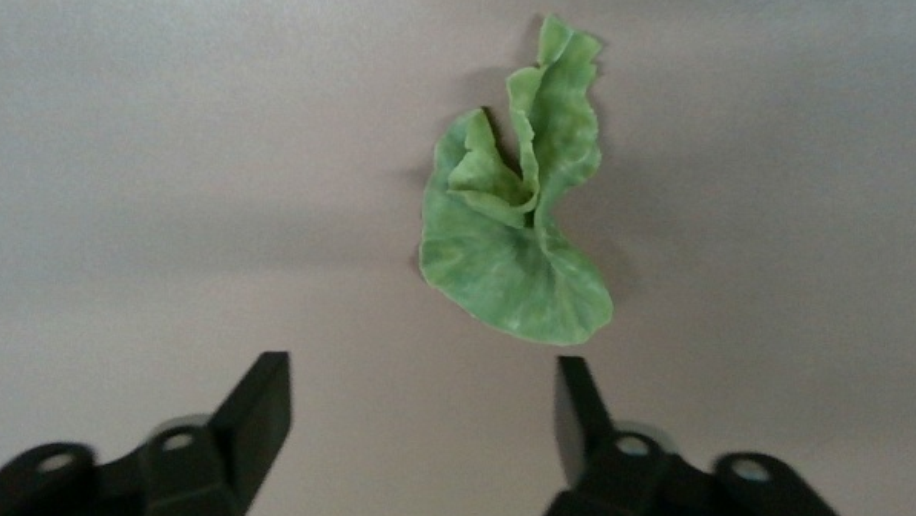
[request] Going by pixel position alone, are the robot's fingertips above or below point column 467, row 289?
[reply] below
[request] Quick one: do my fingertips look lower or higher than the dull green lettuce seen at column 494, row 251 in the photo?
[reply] lower
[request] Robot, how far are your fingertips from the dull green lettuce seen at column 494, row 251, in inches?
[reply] about 4.5in
